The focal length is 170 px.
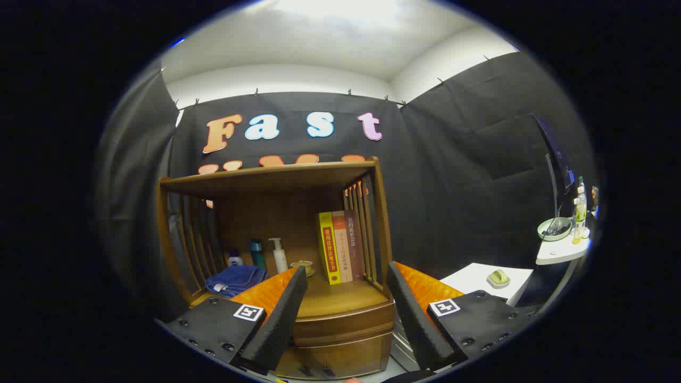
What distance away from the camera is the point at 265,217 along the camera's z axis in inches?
24.93

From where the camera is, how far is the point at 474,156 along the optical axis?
38.65 inches

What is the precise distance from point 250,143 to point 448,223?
160.7 centimetres

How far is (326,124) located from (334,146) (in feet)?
0.752

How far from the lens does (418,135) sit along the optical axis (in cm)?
150.5

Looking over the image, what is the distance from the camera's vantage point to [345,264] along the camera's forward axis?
508 millimetres

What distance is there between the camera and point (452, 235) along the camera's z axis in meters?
1.169

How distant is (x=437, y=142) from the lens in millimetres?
1309

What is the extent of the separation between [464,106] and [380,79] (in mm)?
1561

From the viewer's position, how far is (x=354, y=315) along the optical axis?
1.005 feet

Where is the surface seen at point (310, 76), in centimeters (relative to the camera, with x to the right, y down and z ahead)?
(-39.9, -159.1, 149.0)

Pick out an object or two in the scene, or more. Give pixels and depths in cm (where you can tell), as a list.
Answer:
- small blue-capped jar (234, 260): 53.8 cm
- white pump bottle (279, 255): 57.8 cm
- dark teal bottle (257, 253): 57.6 cm
- round tin (310, 270): 57.9 cm
- wooden cabinet (276, 186)
- shelf (564, 250)

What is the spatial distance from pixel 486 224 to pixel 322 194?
3.617ft

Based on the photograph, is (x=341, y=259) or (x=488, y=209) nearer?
(x=341, y=259)

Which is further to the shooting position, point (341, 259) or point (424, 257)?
point (424, 257)

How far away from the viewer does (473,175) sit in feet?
3.306

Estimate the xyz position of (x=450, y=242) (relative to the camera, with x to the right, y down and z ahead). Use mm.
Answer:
(837, 408, 1180)

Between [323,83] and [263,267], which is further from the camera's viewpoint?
[323,83]
